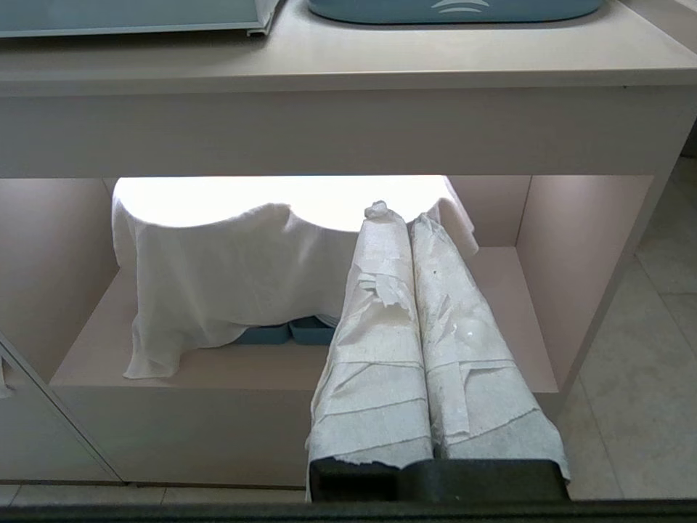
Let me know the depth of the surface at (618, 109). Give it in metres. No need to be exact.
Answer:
~0.42m
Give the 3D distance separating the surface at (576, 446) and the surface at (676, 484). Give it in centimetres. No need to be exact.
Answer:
~21cm
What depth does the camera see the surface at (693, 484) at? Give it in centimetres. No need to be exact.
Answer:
~99cm
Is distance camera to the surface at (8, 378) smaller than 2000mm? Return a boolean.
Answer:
true
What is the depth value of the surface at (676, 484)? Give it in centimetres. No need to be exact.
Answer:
~99cm
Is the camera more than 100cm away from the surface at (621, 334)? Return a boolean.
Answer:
true
